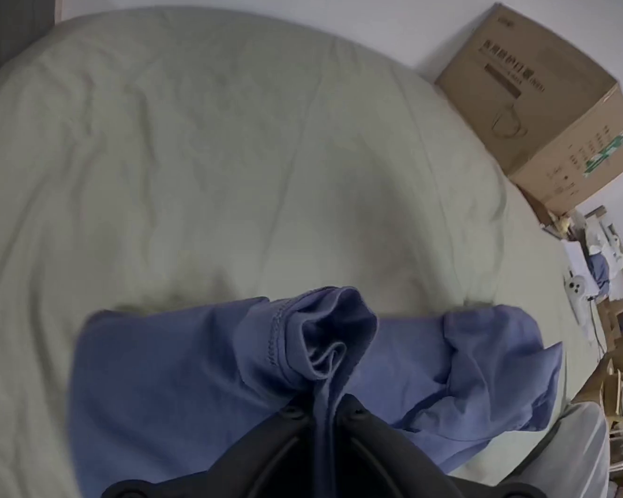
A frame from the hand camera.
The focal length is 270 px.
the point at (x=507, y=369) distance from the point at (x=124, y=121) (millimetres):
478
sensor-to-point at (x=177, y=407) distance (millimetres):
129
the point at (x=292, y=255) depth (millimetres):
224
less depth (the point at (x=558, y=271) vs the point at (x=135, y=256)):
point at (x=135, y=256)
